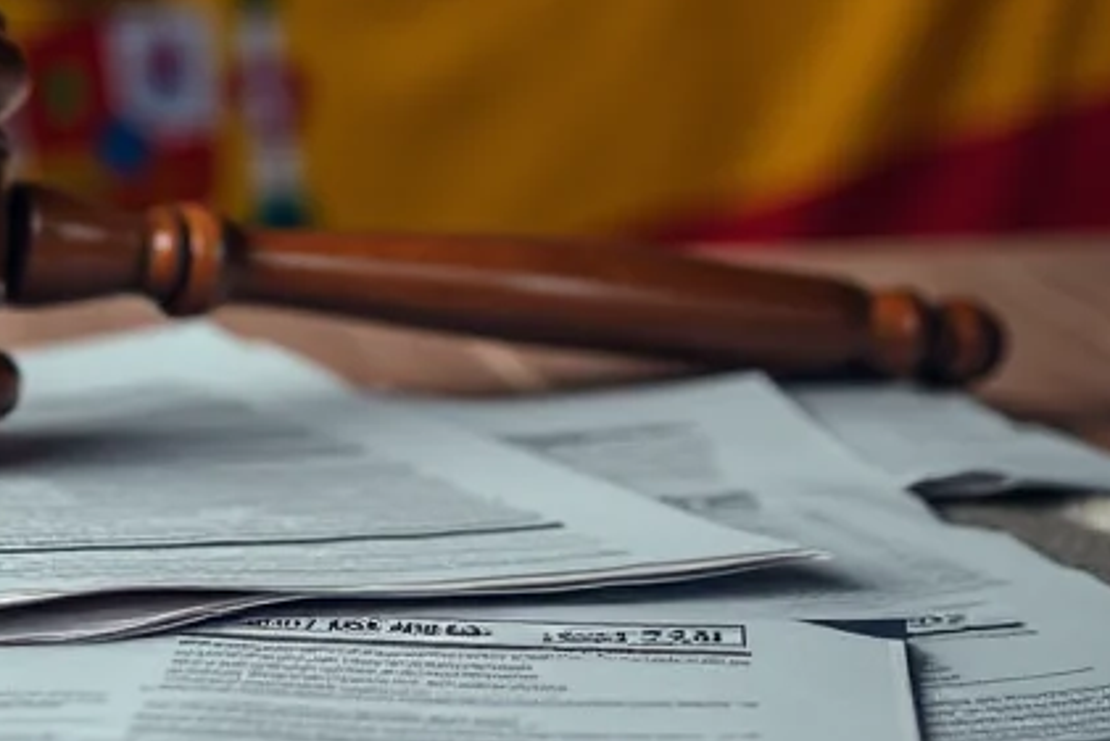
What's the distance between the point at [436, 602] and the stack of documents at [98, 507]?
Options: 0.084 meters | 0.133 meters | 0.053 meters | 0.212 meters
0.084 meters
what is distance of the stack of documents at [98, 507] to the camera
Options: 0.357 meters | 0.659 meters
0.659 meters
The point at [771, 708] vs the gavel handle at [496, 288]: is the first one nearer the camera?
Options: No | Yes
Yes
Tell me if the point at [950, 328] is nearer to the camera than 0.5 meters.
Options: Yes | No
No
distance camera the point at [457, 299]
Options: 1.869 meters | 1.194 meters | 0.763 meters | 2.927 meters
0.763 meters
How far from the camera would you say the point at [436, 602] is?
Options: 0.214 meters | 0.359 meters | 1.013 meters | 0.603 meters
0.603 meters
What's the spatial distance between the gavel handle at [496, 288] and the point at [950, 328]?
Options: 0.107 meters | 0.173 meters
0.107 meters
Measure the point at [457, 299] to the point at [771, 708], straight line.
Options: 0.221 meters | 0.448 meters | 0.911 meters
0.221 meters
